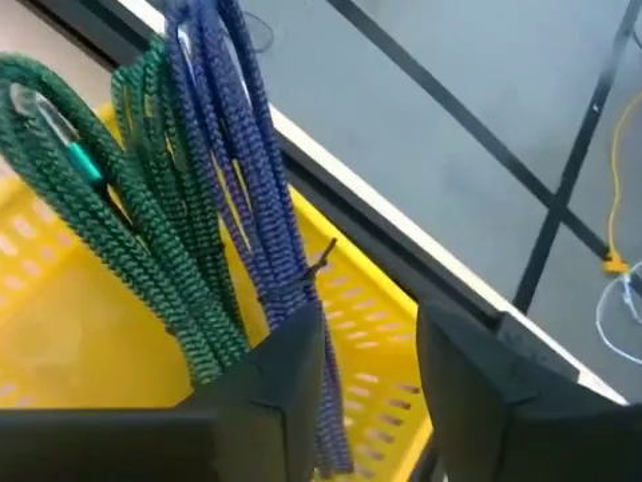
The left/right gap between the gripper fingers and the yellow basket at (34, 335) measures 11.8 centimetres to the left.
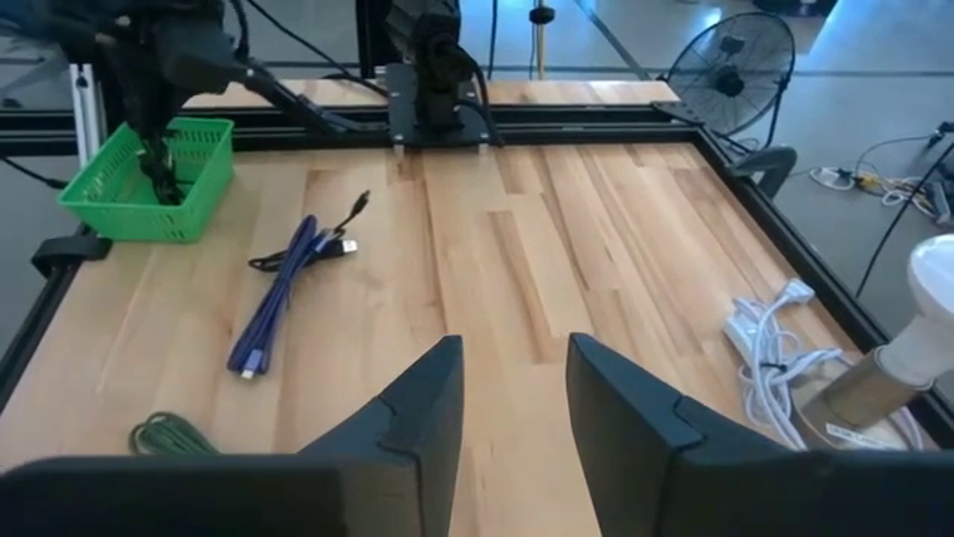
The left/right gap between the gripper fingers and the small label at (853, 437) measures 28.5 centimetres to the right.
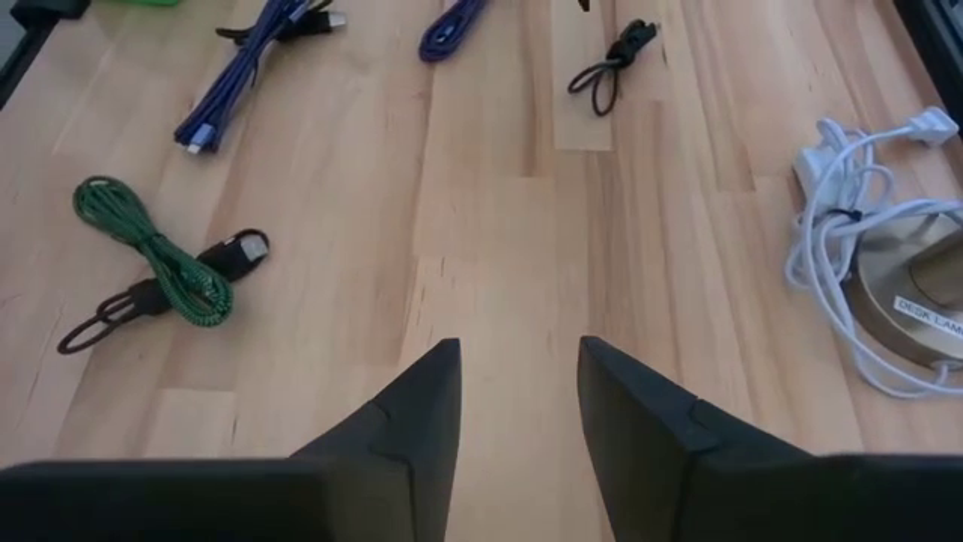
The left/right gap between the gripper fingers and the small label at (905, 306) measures 23.3 centimetres to the right.
